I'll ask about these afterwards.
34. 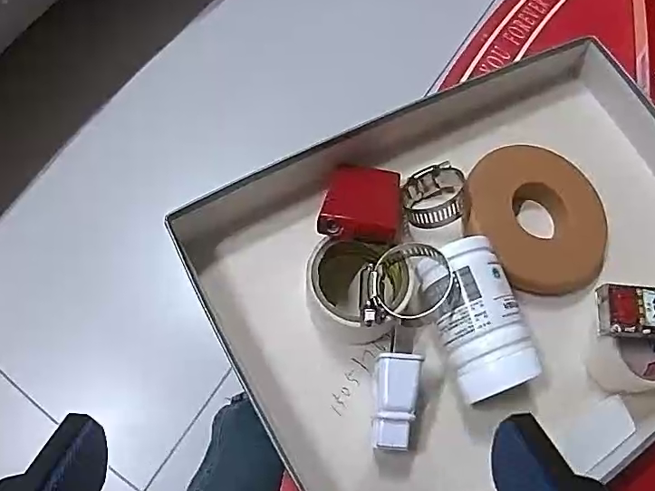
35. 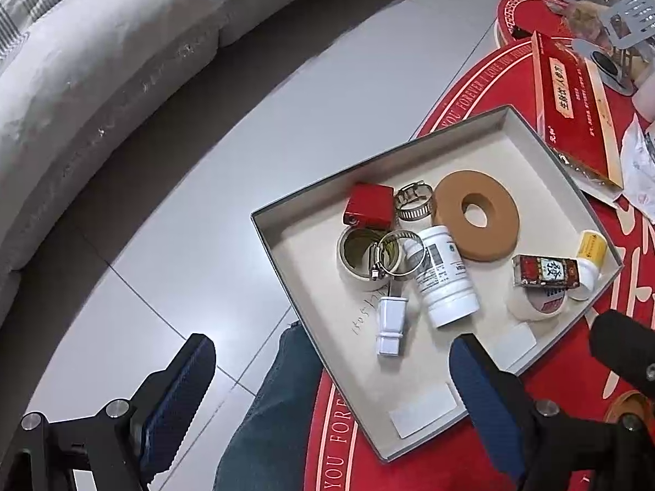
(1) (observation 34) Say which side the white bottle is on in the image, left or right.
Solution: Right
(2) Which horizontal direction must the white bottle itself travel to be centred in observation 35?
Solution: Left
